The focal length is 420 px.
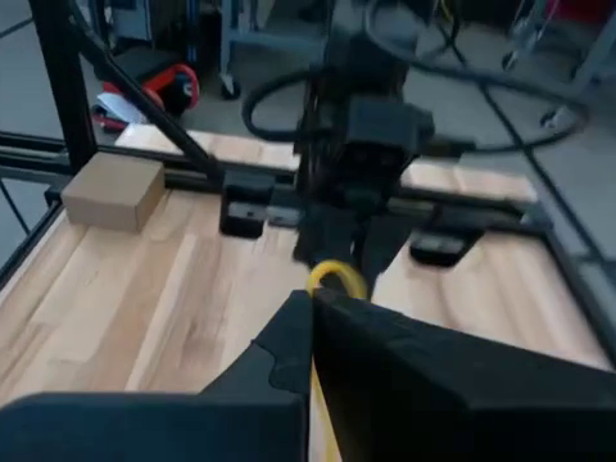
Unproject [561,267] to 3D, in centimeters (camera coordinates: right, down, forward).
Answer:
(36.0, 5.3, 62.5)

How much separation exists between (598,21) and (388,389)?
447.2 cm

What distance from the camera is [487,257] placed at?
2.065 ft

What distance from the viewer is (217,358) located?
0.44 m

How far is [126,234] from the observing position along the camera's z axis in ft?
1.80

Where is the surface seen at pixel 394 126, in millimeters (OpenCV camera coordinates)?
(52, -63, 257)

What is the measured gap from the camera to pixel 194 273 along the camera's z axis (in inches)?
20.36

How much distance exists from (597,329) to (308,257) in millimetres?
451

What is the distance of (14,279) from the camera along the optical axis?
46.6cm

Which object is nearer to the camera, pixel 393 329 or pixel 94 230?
pixel 393 329

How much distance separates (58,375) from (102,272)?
139 mm

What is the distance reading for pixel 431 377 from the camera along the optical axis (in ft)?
0.17

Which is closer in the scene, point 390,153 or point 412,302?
point 390,153

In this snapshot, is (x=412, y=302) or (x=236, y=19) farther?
(x=236, y=19)

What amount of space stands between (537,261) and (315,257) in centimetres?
48.6

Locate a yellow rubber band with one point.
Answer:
[333,275]

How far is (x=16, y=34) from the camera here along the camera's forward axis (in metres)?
2.89

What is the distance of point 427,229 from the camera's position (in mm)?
304
